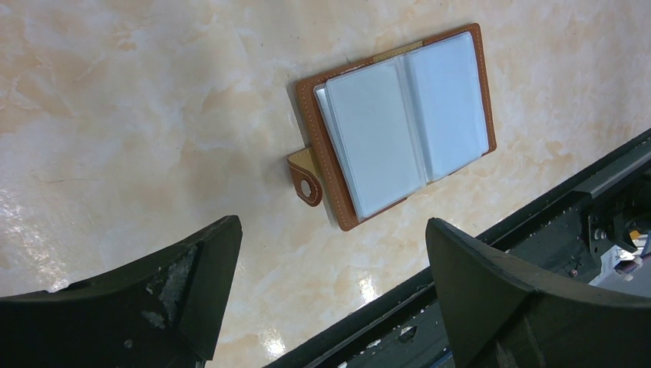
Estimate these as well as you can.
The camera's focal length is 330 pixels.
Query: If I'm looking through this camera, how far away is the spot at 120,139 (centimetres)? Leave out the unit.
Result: 16.8
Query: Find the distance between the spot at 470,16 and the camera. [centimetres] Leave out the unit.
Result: 25.1
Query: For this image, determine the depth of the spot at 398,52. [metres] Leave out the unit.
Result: 0.226
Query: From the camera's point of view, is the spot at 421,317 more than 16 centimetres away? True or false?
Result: True.
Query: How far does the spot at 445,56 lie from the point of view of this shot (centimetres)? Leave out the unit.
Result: 23.5
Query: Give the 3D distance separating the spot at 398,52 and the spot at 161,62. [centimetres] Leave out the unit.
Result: 14.7
